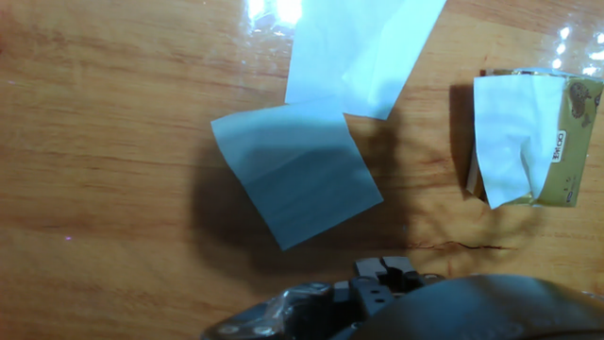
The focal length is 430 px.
Q1. Along the viewing direction, how far away is the spot at pixel 511,139? Give it in cm.
A1. Somewhere near 35.9 cm.

Q2. Estimate how far from the lens the spot at pixel 104,80 is. Give it in cm.
A2. About 38.5 cm from the camera.

Q3. For this image, determine the depth of the spot at pixel 412,113. Give it in cm.
A3. Somewhere near 41.3 cm.

Q4. The spot at pixel 127,174 is how far from the camera? Give it in cm.
A4. Looks like 40.8 cm.

Q5. How far is the spot at pixel 11,316 from me, looking through this camera? Give it in cm.
A5. 43.8 cm.

Q6. How far is the spot at pixel 104,80 from the spot at pixel 581,254? Give it in cm.
A6. 51.7 cm or so.

Q7. Which lies at the greater depth: the spot at pixel 360,54 or the spot at pixel 581,254?
A7. The spot at pixel 581,254.

